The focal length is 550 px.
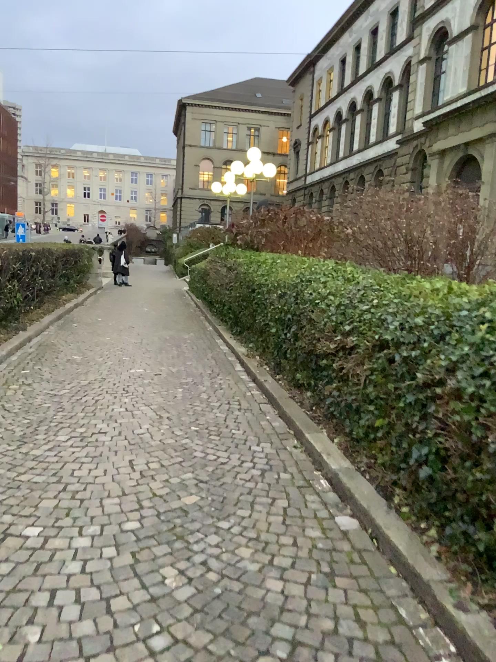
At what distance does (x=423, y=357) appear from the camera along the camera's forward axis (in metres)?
3.33

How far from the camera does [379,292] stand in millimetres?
4547

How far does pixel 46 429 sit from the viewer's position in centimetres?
430

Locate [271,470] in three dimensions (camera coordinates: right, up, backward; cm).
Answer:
(16, -99, -369)

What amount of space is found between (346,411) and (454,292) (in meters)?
1.19

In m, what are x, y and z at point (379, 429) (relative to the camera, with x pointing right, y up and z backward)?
(0.86, -0.69, -3.56)

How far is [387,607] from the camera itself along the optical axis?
2291 mm

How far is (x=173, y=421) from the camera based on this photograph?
458cm

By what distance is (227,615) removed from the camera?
2.19m

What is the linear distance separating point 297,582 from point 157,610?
0.63 metres

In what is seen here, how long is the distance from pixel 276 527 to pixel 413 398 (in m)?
1.10

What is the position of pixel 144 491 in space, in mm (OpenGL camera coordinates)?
(-610, -998, -3258)

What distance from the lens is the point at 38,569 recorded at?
2.45 meters

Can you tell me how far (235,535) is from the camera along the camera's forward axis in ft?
9.25

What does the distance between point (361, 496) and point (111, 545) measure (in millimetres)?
1429

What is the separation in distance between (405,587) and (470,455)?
0.67 metres

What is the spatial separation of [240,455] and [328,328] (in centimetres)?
158

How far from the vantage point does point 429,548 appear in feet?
8.77
